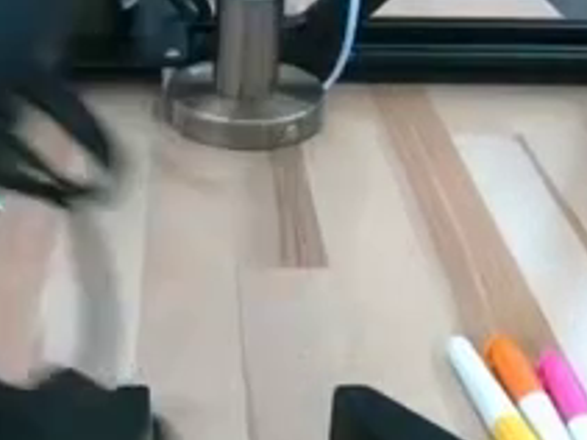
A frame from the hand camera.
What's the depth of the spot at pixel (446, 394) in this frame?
about 361 millimeters
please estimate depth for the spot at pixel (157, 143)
about 525 millimeters
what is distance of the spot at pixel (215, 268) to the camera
about 423 millimeters
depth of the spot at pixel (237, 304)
about 400 millimeters
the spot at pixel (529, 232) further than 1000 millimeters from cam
no
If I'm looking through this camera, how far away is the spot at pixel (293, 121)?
about 532 millimeters
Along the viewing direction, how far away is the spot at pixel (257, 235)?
about 450 millimeters
